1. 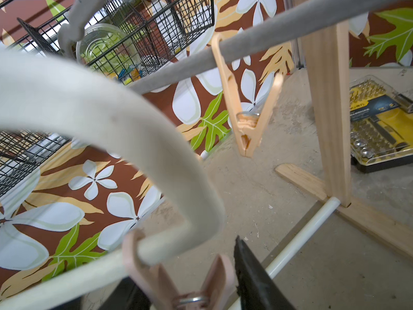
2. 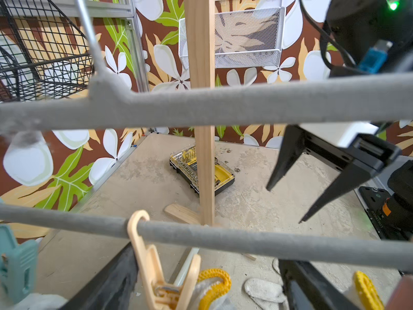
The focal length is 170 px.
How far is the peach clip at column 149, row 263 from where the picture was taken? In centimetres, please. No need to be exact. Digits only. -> 9
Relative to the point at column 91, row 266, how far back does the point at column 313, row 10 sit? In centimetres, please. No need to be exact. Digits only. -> 11
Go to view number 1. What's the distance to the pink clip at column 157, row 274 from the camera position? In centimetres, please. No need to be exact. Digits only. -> 6
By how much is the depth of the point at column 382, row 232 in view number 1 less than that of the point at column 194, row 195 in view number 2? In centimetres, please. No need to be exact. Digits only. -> 24
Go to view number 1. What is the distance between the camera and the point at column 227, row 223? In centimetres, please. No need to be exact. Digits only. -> 35
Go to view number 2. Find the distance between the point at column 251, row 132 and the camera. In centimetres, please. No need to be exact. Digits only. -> 70
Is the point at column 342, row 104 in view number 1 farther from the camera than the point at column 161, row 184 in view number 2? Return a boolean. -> False
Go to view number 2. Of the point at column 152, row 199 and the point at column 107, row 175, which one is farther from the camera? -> point at column 107, row 175
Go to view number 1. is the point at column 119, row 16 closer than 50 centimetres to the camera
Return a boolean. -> True
